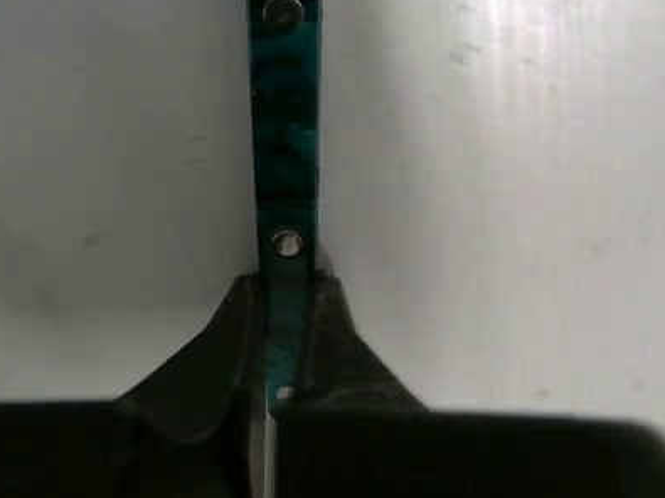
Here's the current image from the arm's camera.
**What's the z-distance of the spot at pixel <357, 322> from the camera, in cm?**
That's 11 centimeters.

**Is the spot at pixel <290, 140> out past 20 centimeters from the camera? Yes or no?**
no

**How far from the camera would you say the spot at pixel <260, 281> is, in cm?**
I'd estimate 14 centimeters.

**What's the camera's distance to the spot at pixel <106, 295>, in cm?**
It's about 15 centimeters away.

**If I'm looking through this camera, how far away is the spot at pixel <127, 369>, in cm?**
9 centimeters from the camera.

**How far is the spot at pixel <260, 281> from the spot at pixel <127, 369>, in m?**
I get 0.05 meters.

